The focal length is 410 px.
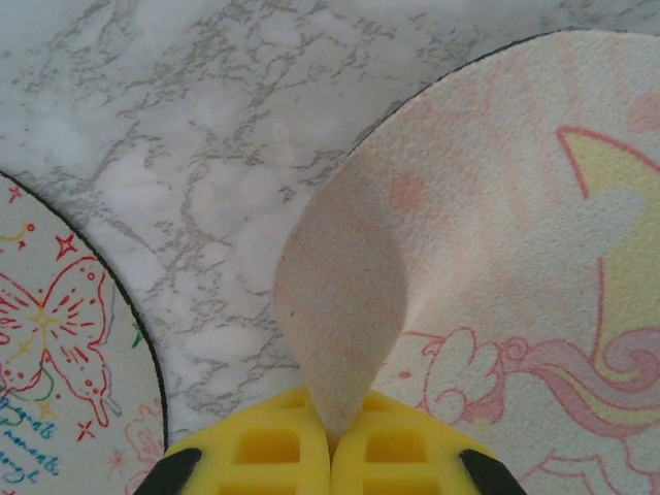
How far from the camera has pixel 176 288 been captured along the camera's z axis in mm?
116

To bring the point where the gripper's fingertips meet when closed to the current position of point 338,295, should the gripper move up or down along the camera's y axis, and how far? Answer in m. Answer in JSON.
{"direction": "up", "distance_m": 0.028}

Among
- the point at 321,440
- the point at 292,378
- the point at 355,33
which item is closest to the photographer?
the point at 321,440

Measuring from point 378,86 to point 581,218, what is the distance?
0.06 m

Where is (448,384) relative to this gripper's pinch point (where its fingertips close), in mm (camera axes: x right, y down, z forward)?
(29, -2, 10)

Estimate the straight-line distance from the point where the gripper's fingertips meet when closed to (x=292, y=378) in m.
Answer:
0.03

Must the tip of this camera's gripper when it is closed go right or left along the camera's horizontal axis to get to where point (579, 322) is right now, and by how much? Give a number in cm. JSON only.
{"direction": "right", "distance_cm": 5.9}

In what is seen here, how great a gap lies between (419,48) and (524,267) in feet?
0.18

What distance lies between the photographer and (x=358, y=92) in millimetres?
97

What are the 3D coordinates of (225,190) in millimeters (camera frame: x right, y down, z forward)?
(-28, -16, 108)

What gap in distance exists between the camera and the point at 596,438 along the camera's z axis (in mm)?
101

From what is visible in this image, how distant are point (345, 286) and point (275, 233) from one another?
3.9 centimetres

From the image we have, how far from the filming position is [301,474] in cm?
5.7

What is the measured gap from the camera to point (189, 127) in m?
0.11

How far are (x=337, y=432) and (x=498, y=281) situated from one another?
0.173 feet

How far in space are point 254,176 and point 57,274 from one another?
0.07 m

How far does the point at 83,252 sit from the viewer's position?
0.12 meters

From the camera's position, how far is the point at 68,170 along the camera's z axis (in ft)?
0.38

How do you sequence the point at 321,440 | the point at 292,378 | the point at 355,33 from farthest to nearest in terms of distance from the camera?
the point at 292,378, the point at 355,33, the point at 321,440

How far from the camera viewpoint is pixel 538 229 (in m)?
0.09

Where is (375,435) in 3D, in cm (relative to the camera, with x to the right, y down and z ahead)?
(0.8, 3.2, 7.0)

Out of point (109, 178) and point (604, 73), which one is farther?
point (109, 178)

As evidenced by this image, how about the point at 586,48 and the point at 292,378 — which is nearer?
the point at 586,48

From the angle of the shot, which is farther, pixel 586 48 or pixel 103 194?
pixel 103 194

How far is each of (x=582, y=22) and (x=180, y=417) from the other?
148 mm

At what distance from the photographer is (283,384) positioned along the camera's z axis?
0.383 ft

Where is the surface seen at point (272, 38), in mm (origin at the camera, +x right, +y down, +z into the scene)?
(-14, -52, 99)
